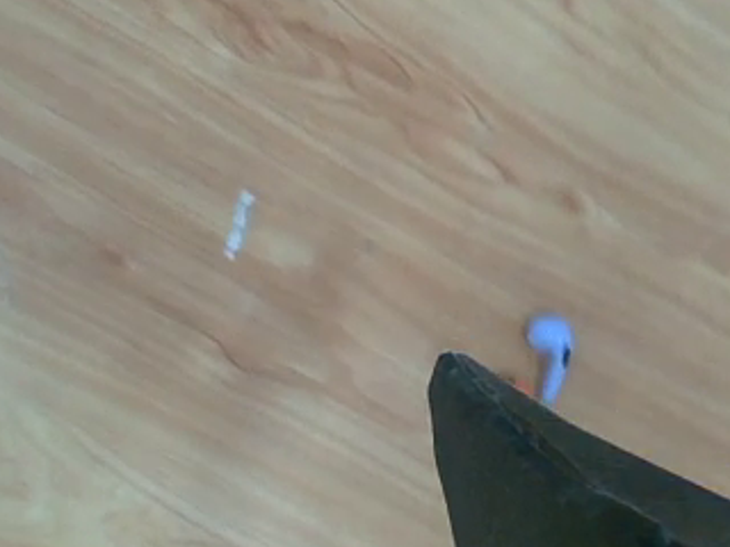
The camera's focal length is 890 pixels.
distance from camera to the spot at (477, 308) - 35.7 cm
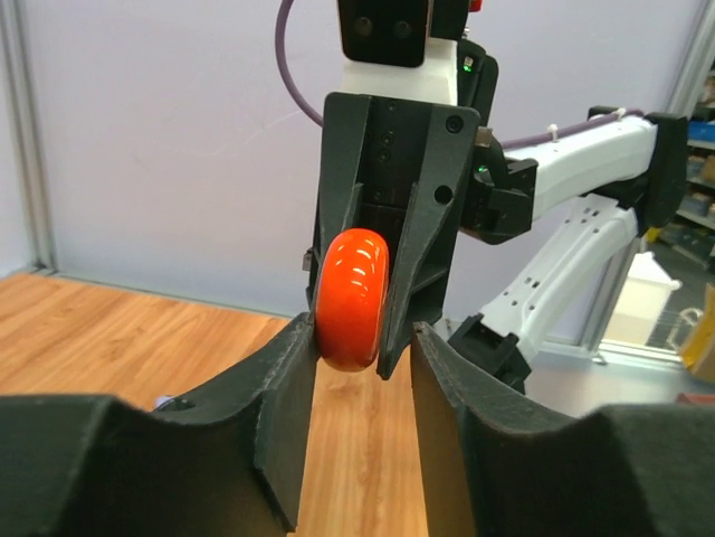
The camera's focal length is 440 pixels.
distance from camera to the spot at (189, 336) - 64.4 cm
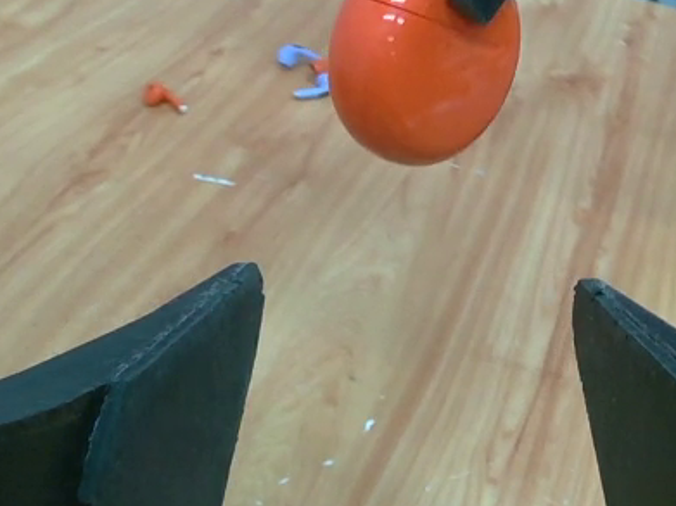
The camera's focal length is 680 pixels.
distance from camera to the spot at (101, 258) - 39.4 cm
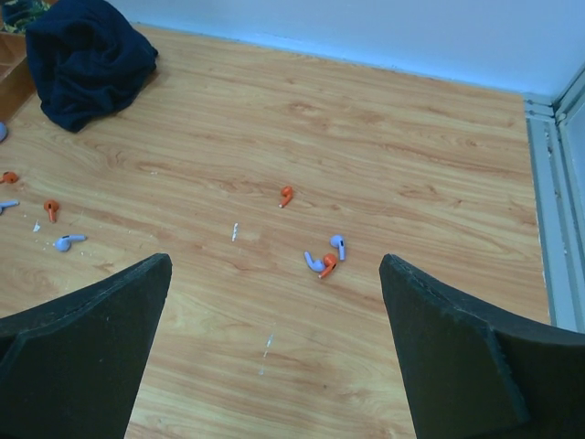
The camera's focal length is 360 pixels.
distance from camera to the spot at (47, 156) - 51.8 cm
